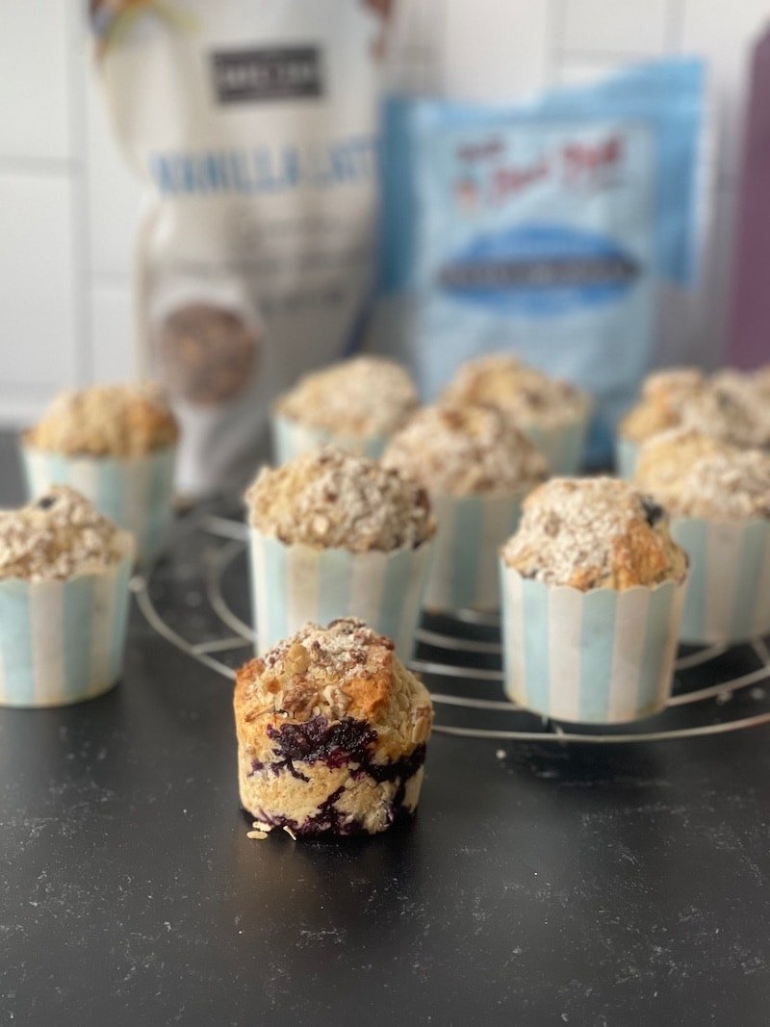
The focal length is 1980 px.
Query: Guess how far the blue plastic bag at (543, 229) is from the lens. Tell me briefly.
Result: The blue plastic bag at (543, 229) sits about 92 cm away.
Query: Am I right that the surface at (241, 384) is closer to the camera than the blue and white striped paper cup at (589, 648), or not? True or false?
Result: False.
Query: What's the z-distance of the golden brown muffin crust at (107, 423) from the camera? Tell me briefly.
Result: Around 75 cm.
